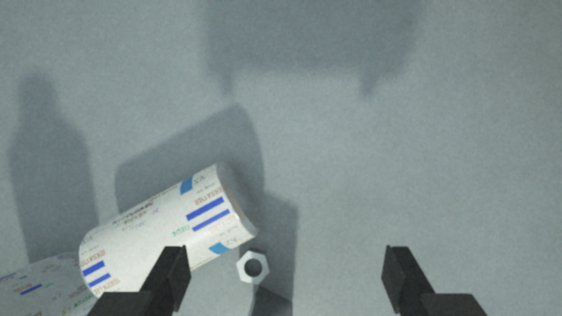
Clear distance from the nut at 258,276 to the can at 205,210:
1.5 centimeters
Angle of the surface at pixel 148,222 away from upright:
64 deg
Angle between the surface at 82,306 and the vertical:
0 deg
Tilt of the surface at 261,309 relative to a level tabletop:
90 deg
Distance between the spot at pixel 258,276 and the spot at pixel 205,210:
8.8 centimeters
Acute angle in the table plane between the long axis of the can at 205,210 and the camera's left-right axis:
28 deg
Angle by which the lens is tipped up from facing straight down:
4 deg
